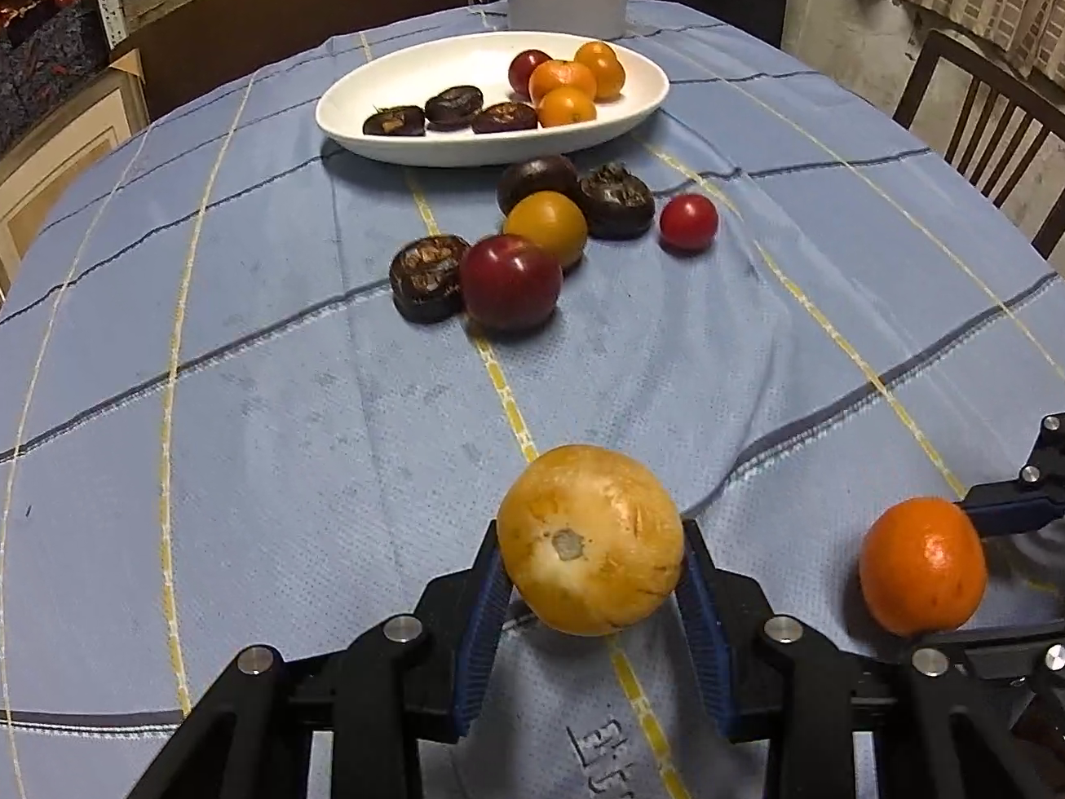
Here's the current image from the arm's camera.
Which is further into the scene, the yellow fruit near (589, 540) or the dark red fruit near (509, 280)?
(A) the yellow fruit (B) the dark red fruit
B
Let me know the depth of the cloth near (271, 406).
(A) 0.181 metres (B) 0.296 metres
A
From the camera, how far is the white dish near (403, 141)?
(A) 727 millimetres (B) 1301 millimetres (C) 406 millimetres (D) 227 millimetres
D
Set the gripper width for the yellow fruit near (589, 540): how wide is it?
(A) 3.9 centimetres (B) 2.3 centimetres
A
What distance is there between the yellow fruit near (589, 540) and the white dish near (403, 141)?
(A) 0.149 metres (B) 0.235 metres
B
